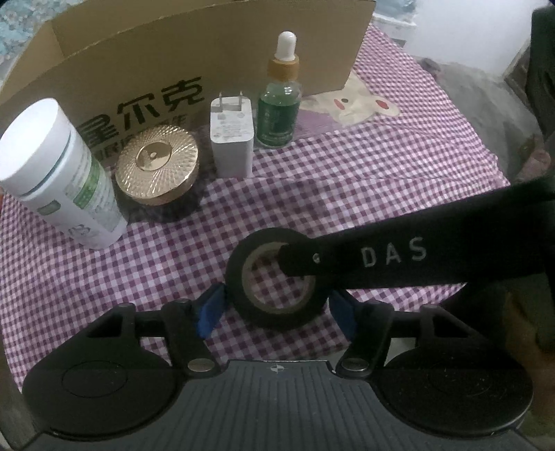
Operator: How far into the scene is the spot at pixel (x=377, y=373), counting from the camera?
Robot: 2.3 in.
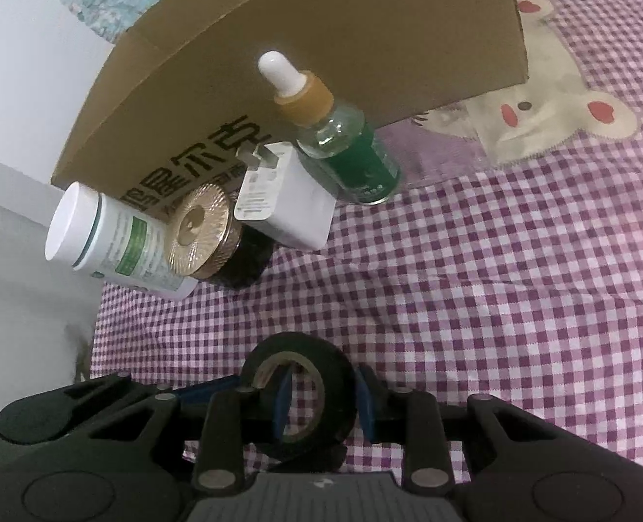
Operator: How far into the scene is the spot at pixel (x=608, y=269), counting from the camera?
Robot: 4.8 in.
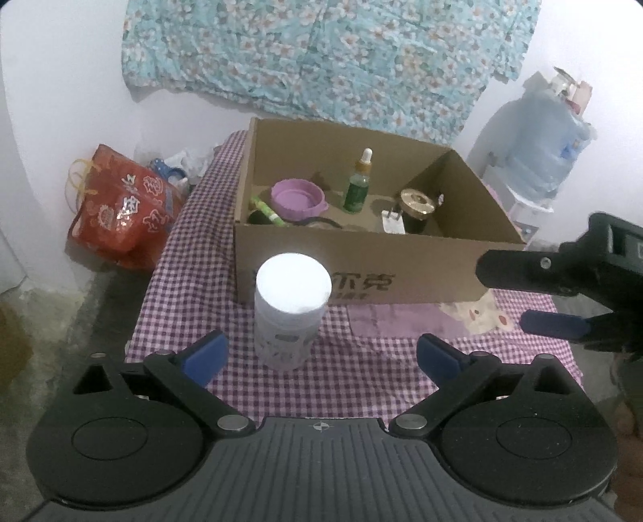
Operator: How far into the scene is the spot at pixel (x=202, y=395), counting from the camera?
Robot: 2.8 in.
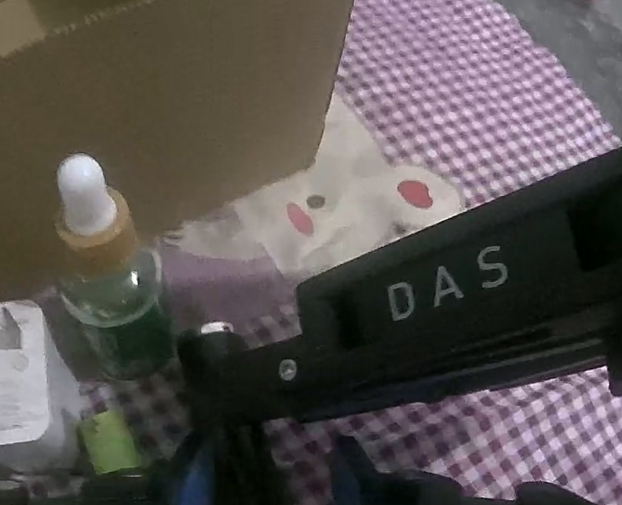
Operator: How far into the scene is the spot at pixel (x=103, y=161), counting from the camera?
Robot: 7.1 in.
